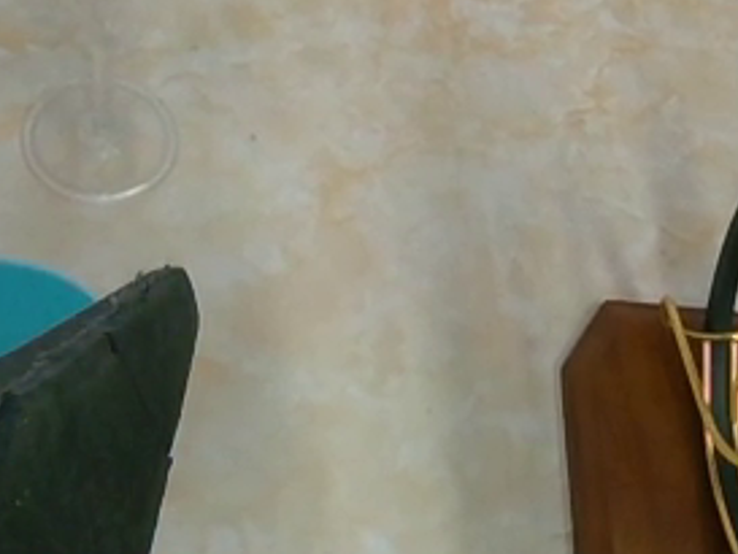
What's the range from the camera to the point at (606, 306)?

531 millimetres

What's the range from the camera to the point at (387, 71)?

566 millimetres

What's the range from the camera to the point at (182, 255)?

499 millimetres

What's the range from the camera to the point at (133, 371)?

131 millimetres

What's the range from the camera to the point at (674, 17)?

633 millimetres

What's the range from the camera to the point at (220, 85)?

538 millimetres

